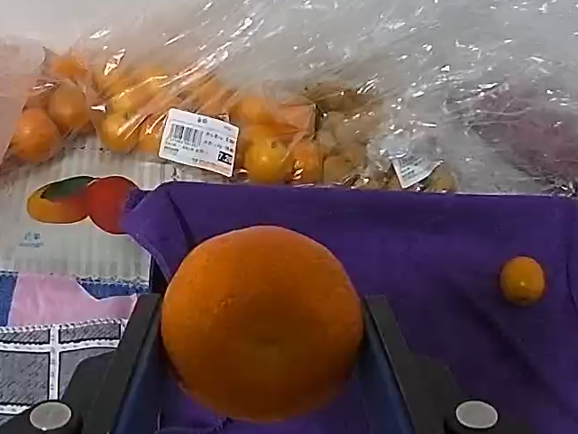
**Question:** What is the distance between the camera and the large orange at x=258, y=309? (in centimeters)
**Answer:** 9.6 cm from the camera.

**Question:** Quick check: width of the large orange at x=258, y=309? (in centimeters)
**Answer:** I'd estimate 3.8 cm.

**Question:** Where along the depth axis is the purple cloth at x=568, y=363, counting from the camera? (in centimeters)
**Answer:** Its depth is about 32.6 cm.

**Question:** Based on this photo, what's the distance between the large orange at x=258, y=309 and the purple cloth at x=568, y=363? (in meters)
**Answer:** Best guess: 0.332 m.

